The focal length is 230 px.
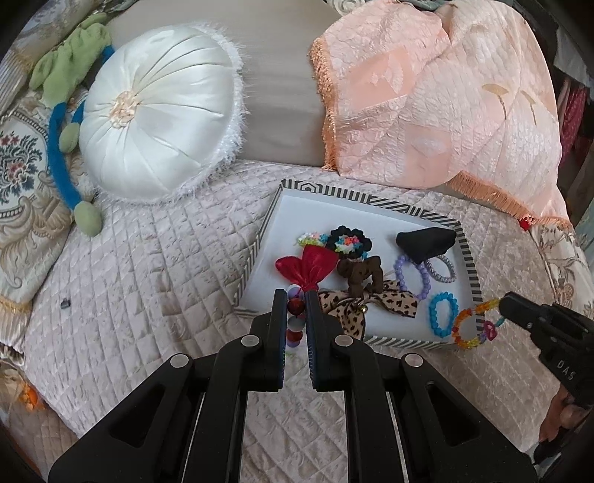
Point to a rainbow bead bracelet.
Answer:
[475, 327]

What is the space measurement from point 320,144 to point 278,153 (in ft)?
0.318

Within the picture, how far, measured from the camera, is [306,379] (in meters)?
0.217

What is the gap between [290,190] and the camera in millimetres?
378

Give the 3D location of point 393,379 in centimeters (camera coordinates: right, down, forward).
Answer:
(3.5, 4.8, 6.6)

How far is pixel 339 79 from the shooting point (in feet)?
1.109

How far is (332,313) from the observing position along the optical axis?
23.1 cm

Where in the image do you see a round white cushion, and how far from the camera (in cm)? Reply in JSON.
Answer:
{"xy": [159, 123], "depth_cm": 28.8}

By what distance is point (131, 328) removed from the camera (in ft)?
0.752

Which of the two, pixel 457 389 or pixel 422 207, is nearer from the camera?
pixel 457 389

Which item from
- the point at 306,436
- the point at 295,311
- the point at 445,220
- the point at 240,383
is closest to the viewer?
the point at 240,383

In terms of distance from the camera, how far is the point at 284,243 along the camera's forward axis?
32.8cm

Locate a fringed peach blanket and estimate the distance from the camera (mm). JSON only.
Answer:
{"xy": [438, 93], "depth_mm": 314}

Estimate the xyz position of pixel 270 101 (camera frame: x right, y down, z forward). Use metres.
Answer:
(-0.049, -0.287, 0.398)

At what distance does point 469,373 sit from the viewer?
207 mm

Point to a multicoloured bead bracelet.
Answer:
(294, 307)

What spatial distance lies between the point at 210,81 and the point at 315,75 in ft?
0.651

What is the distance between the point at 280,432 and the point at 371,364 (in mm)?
190

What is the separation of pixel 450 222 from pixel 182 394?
0.440 metres

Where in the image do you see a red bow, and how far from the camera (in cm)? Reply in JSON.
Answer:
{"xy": [312, 262], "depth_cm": 27.8}

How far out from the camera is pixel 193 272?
0.960 ft

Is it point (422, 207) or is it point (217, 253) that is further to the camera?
point (422, 207)
